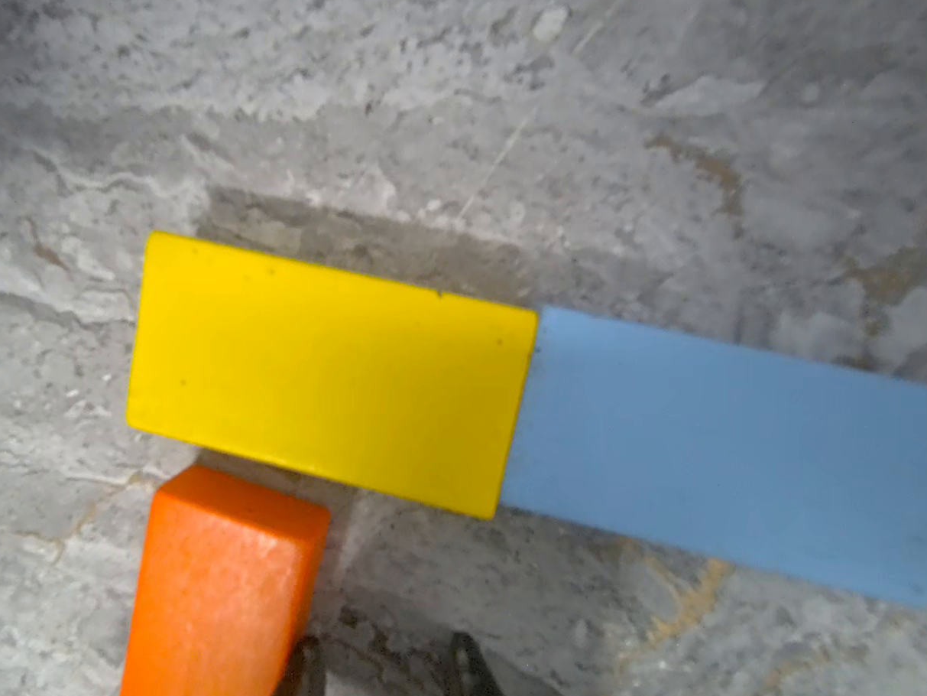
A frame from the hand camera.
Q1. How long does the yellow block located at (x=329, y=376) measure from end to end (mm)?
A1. Roughly 57 millimeters.

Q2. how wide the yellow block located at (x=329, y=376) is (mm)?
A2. Roughly 28 millimeters.

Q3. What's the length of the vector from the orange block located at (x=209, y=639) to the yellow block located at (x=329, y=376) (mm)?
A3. Roughly 47 millimeters.

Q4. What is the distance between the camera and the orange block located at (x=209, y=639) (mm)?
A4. Roughly 85 millimeters.

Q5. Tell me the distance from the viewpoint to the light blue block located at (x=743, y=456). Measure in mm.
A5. Roughly 68 millimeters.

